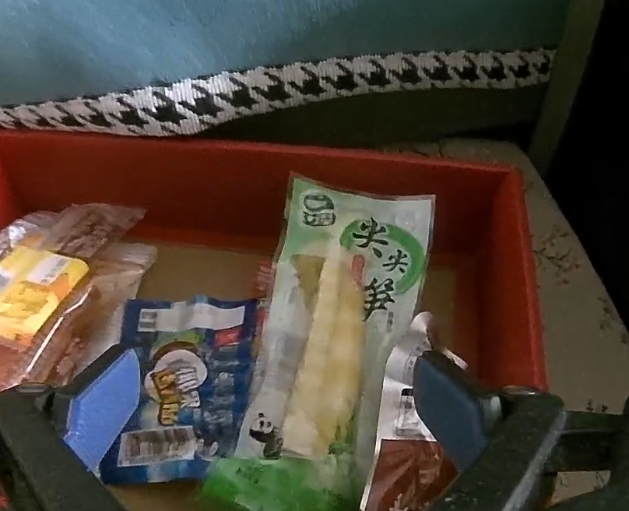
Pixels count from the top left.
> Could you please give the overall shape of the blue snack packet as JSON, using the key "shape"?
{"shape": "rectangular"}
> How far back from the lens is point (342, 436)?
218 mm
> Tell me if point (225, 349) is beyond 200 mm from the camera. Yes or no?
yes
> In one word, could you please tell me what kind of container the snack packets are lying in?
Box
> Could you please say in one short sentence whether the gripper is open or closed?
The gripper is open.
